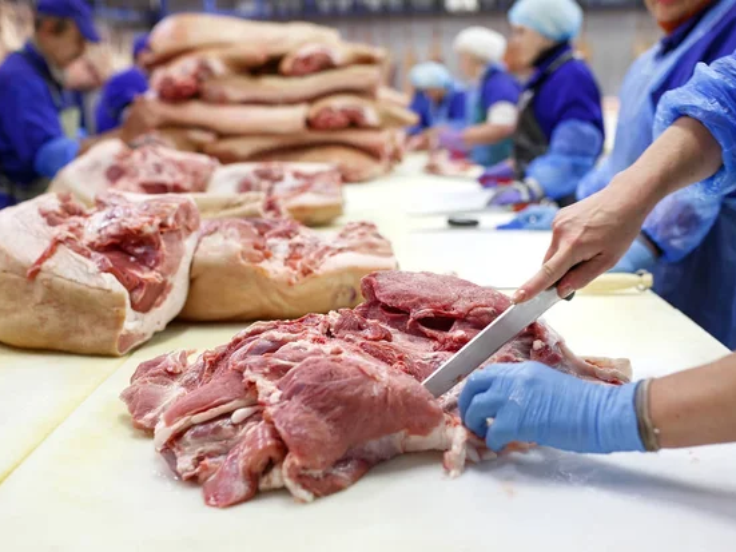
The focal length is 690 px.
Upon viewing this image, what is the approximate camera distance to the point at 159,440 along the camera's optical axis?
4.51 ft

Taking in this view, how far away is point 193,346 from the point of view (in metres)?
2.03

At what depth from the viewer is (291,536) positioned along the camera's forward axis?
1156 millimetres

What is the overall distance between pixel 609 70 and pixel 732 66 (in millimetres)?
9439

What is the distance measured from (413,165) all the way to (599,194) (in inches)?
207

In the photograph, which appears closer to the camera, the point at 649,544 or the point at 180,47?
the point at 649,544

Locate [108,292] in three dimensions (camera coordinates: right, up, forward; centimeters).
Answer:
(-71, -4, 189)

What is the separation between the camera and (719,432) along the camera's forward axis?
1145 mm

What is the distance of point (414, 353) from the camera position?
156cm

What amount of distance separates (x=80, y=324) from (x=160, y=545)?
36.9 inches

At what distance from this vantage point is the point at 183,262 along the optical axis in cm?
210

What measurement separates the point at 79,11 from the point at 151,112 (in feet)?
3.32

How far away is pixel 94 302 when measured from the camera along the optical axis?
1.88 metres

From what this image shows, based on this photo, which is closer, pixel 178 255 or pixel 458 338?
pixel 458 338

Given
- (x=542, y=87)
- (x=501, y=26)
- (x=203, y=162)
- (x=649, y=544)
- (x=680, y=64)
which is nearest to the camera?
(x=649, y=544)

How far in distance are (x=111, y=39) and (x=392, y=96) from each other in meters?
4.36

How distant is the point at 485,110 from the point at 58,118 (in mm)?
4292

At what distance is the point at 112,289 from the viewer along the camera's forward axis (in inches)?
74.4

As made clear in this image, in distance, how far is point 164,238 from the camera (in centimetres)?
209

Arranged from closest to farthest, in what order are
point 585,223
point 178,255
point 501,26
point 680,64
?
point 585,223 → point 178,255 → point 680,64 → point 501,26

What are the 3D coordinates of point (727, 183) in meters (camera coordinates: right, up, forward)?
(1.00, 0.26, 1.91)

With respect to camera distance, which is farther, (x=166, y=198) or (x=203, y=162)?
(x=203, y=162)

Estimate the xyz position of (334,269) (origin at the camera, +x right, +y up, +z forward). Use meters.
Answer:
(-0.10, 0.02, 2.17)
